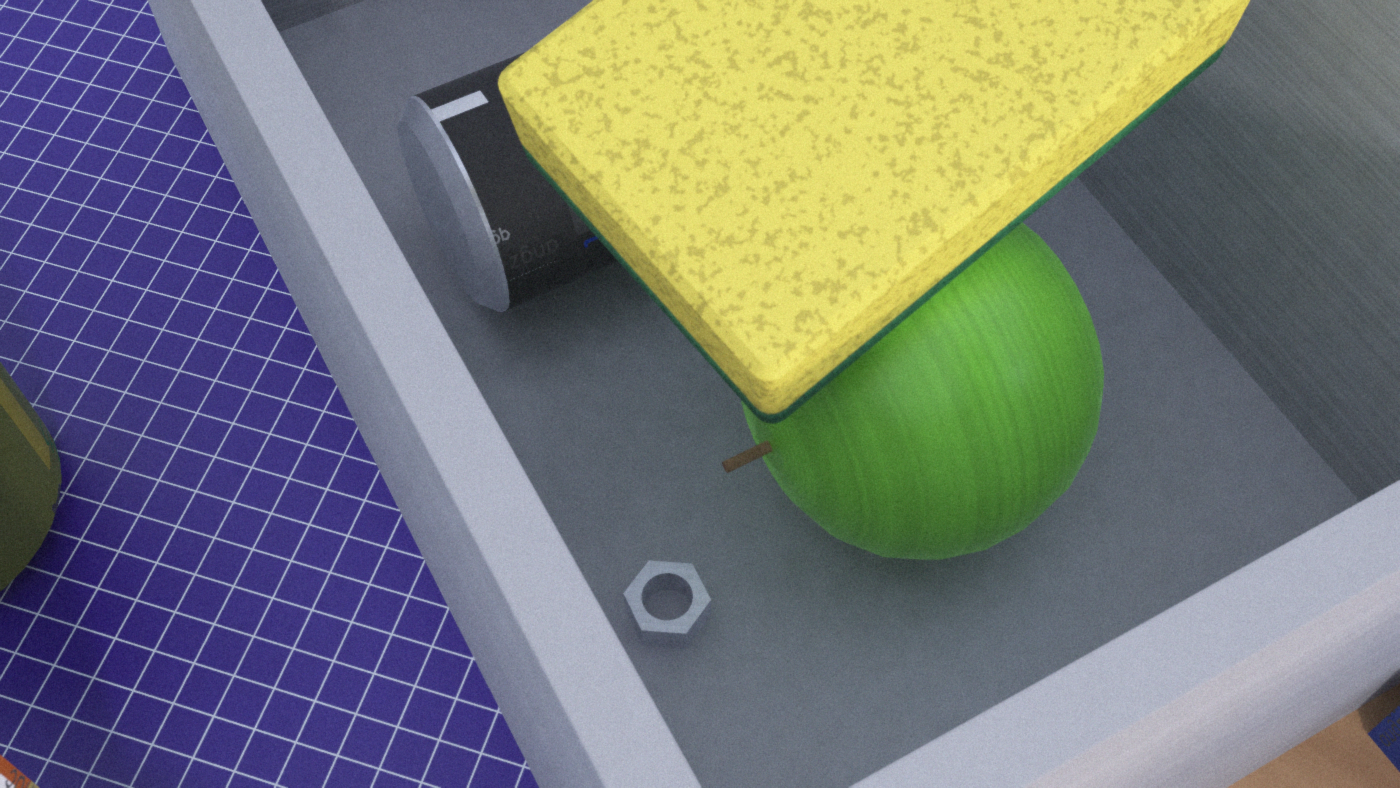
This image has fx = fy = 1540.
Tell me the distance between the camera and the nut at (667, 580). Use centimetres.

Close to 33.0 cm.

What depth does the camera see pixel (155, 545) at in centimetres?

About 34.3 cm from the camera.

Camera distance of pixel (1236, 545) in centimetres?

34.0 cm.

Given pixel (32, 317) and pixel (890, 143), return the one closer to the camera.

Pixel (890, 143) sits closer.

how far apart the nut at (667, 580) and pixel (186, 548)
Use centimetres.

It's about 10.8 cm.

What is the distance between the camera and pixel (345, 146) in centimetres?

39.9 cm or so.

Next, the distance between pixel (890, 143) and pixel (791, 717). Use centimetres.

Best guess: 12.5 cm.

